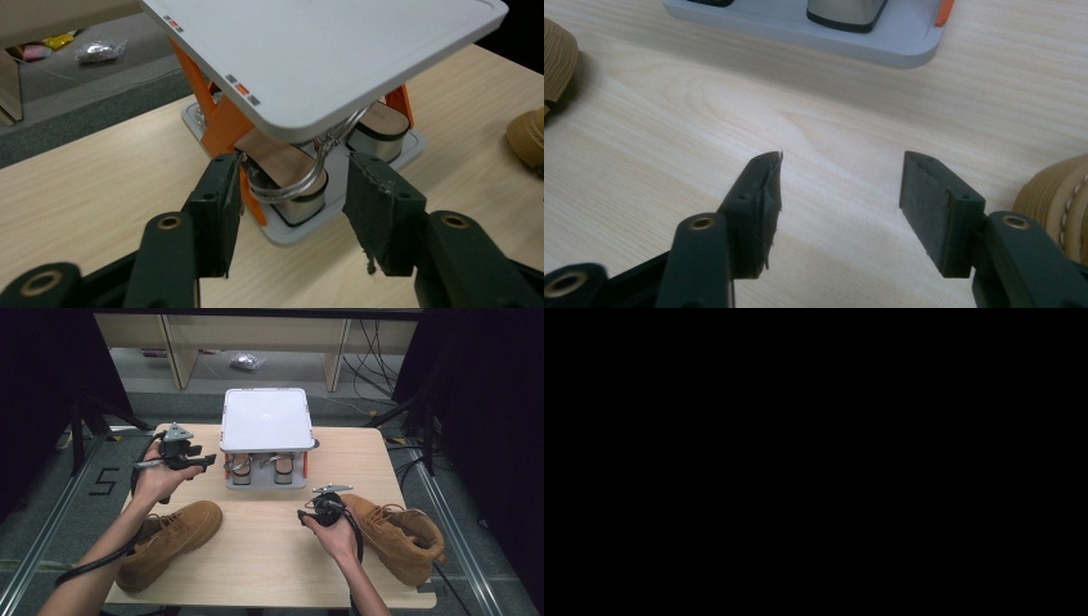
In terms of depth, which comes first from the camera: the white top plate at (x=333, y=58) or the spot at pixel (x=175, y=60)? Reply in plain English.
The nearer one is the white top plate at (x=333, y=58).
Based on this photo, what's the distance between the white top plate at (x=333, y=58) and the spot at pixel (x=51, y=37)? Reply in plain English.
About 2.288 m.
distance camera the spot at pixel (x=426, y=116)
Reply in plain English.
Maybe 0.394 m.
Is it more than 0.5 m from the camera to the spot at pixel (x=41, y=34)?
yes
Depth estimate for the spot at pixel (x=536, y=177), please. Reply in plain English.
Around 0.330 m.
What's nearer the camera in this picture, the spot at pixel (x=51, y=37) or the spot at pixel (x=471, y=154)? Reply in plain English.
The spot at pixel (x=471, y=154), it seems.
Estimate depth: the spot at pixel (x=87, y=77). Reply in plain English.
Looks like 1.576 m.
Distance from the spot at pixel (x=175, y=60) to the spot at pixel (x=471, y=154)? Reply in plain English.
Around 1.645 m, point to point.
